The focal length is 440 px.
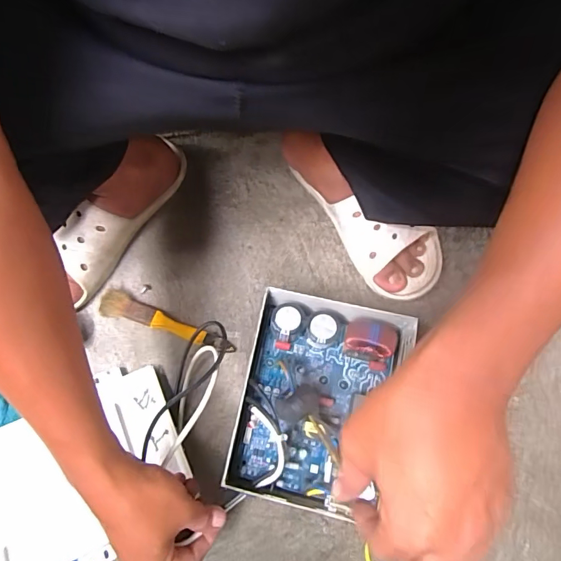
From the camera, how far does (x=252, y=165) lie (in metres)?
0.621

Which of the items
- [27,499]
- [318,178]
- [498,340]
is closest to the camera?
[498,340]

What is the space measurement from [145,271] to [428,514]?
41.7cm

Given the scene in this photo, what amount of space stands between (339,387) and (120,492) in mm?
251

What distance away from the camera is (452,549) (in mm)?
246

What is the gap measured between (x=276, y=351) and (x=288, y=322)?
1.93 inches

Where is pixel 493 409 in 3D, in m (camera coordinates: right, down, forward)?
(0.113, 0.070, 0.253)

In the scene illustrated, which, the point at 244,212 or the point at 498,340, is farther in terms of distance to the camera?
the point at 244,212

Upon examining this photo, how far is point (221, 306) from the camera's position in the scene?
54.4 cm

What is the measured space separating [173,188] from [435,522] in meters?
0.474

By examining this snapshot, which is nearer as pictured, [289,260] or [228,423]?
[228,423]

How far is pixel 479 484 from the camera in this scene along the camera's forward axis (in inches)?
9.93

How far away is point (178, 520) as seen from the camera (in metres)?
0.344

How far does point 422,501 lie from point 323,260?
36.3cm

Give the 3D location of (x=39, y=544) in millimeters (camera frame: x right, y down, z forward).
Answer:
(-244, 267, 409)

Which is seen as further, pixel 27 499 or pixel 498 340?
pixel 27 499

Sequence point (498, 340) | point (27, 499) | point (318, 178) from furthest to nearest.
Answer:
point (318, 178), point (27, 499), point (498, 340)

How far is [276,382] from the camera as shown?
47.1 centimetres

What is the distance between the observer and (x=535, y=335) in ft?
0.815

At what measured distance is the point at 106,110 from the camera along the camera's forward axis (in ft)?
0.962

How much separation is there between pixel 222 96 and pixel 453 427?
0.248 meters

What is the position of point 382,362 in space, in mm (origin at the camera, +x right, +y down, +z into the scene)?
(106, 88, 486)

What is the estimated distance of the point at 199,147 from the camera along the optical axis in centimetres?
62.7
